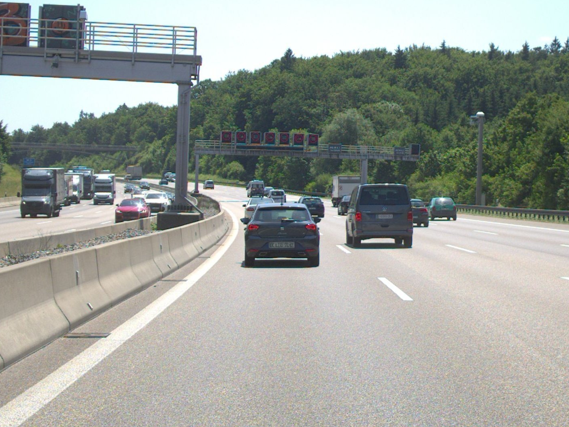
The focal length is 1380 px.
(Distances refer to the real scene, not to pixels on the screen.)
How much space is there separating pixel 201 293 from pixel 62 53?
1078 inches

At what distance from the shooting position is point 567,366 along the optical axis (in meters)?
12.4

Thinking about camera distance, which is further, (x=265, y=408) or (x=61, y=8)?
(x=61, y=8)

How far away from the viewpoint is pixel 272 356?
1353 centimetres

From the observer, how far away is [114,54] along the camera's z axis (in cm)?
4760

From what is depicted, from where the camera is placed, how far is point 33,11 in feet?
159

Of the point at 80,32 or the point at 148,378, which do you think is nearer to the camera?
the point at 148,378

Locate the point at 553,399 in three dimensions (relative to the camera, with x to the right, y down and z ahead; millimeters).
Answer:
(2042, 1407, 10448)

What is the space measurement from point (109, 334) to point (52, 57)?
33.4m

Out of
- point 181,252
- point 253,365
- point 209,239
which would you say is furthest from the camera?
point 209,239

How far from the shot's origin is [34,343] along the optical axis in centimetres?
1324

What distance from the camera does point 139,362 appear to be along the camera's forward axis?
42.2ft

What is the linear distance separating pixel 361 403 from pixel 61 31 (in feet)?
130

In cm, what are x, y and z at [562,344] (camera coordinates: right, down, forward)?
(293, 137, 1446)

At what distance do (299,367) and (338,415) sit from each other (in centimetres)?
266

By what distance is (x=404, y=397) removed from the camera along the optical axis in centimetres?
1069

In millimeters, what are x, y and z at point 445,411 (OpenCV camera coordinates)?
(1167, 1416, 9937)

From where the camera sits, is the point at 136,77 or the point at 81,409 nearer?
the point at 81,409

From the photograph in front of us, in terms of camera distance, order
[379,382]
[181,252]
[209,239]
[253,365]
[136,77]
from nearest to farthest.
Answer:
[379,382] → [253,365] → [181,252] → [209,239] → [136,77]

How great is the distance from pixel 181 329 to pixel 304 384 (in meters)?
4.91

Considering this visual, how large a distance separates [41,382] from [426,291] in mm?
11491

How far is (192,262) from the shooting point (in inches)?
1186

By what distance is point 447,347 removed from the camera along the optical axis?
46.3ft
